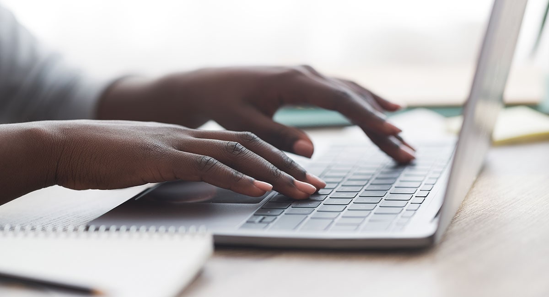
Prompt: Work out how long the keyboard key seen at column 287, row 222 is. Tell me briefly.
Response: 0.023 metres or so.

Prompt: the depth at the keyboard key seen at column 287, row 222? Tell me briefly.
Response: Around 0.487 metres.

